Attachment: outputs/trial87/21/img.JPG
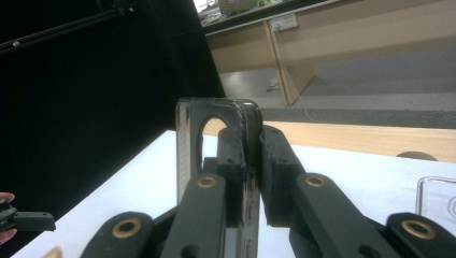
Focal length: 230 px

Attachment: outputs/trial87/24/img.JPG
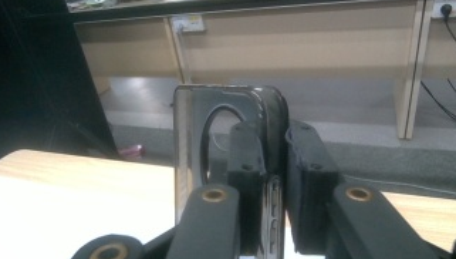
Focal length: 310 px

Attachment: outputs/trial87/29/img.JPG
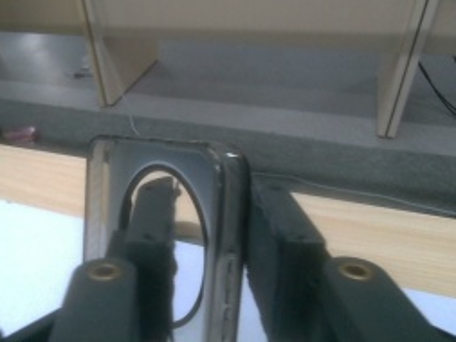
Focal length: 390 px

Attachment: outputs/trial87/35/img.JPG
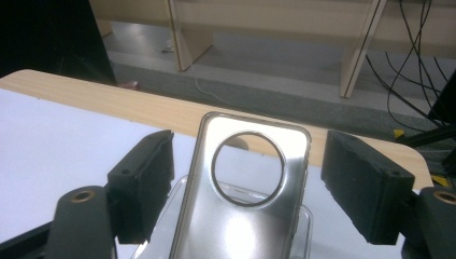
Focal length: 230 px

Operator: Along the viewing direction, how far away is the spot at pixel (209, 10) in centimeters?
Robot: 144.4 cm
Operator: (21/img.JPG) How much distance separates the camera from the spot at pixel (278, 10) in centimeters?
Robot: 137.0 cm
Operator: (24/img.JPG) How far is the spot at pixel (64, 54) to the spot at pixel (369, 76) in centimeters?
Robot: 136.9 cm
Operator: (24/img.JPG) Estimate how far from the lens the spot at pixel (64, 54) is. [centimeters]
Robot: 131.3 cm
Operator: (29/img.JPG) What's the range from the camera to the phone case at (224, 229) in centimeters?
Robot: 9.5 cm
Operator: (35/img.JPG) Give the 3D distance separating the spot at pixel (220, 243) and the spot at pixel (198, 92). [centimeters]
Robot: 159.8 cm
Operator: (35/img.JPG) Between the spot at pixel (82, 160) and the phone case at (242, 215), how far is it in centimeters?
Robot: 23.4 cm
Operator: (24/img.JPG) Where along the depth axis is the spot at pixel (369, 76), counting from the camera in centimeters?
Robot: 143.8 cm
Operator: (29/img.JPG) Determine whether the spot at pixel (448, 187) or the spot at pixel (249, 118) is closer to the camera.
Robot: The spot at pixel (448, 187)
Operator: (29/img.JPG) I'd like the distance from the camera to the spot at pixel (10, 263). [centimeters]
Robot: 26.5 cm
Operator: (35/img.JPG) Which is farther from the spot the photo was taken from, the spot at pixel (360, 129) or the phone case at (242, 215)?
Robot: The spot at pixel (360, 129)
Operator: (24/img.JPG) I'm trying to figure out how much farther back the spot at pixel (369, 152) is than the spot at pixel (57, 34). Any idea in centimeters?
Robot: 20.3 cm
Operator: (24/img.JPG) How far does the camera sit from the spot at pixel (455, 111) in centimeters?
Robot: 161.8 cm
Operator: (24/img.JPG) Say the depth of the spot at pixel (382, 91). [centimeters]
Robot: 199.0 cm
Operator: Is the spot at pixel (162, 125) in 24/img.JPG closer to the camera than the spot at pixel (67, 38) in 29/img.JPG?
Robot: Yes
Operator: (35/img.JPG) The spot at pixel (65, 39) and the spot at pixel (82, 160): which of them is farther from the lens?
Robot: The spot at pixel (65, 39)
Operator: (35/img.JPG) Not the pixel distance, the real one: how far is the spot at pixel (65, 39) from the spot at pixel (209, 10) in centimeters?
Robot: 82.8 cm
